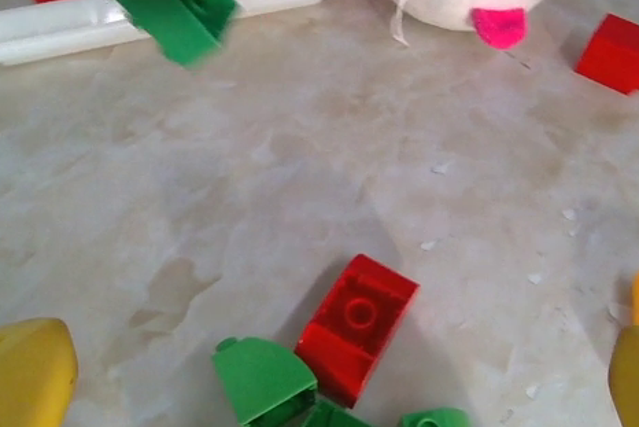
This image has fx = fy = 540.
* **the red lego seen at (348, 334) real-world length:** 5.8 centimeters
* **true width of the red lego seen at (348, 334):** 3.1 centimeters
